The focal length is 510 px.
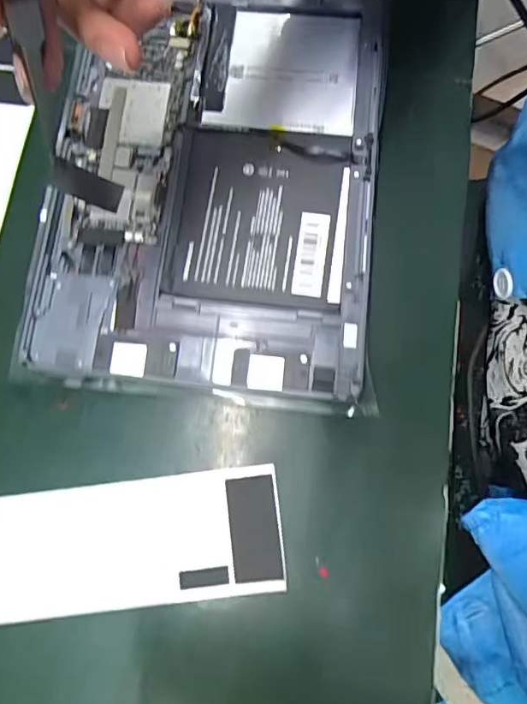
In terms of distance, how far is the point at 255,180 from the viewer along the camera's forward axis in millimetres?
261

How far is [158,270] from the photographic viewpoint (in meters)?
0.257

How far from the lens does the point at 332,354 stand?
246 millimetres

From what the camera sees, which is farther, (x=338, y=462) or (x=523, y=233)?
(x=523, y=233)

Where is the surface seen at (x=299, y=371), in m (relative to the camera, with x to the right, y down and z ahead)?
(0.017, 0.009, 0.243)

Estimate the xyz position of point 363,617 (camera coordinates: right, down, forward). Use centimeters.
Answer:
(4.8, 12.7, 25.1)

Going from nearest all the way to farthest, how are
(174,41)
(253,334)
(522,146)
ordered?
(253,334) → (174,41) → (522,146)

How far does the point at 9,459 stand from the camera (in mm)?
269

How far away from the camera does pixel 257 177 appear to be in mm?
261

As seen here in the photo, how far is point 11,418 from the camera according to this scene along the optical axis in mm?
273

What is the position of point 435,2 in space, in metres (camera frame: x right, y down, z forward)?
(0.101, -0.205, 0.283)

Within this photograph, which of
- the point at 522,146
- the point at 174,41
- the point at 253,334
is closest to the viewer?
the point at 253,334

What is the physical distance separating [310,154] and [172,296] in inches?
4.08

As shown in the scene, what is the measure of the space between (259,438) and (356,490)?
5.5 centimetres

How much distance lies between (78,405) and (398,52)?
0.287m

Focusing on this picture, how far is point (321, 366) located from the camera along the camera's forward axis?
0.245 metres

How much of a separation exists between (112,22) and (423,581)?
0.267 metres

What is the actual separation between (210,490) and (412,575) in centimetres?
10.7

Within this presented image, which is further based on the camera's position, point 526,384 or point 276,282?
point 526,384

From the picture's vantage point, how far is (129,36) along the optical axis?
157 millimetres

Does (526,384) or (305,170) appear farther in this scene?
(526,384)

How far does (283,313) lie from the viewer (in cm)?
25.2

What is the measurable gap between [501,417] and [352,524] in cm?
14.1
